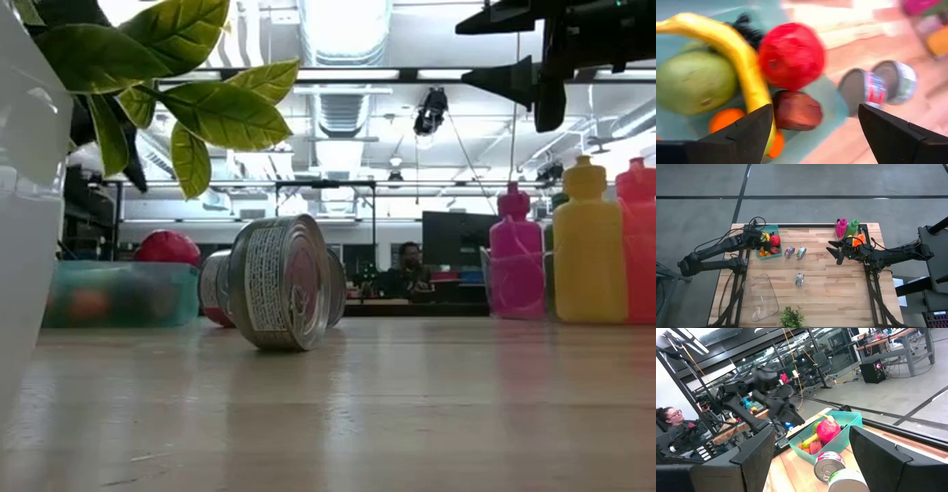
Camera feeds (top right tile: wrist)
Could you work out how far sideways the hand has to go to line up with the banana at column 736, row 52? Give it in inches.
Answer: Left by 3.5in.
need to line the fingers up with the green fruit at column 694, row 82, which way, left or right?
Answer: Left.
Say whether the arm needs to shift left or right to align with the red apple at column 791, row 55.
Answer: Left.
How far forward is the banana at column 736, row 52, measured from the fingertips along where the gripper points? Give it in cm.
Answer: About 7.8cm.
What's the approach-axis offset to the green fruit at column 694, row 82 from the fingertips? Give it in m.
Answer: About 0.047m.
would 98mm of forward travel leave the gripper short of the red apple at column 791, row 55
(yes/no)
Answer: No.
